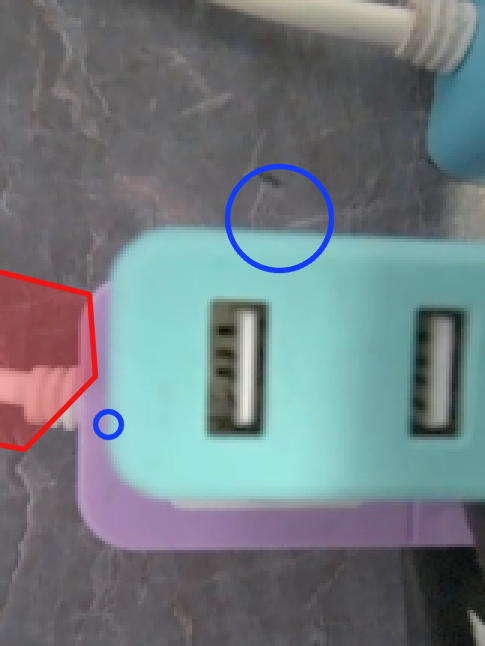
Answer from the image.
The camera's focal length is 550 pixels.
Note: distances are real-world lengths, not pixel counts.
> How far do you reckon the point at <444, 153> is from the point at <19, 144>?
About 87 mm.
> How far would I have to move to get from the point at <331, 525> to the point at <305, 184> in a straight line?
About 75 mm.
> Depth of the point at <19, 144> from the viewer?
About 124 mm.
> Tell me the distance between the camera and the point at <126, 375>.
About 49 mm.
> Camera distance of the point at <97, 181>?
About 126 mm.
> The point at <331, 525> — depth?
About 97 mm.
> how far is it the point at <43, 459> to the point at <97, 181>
About 63 mm.
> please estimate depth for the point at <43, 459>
About 123 mm.
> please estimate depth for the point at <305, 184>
About 129 mm.
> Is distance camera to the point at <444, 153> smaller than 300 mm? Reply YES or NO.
YES.
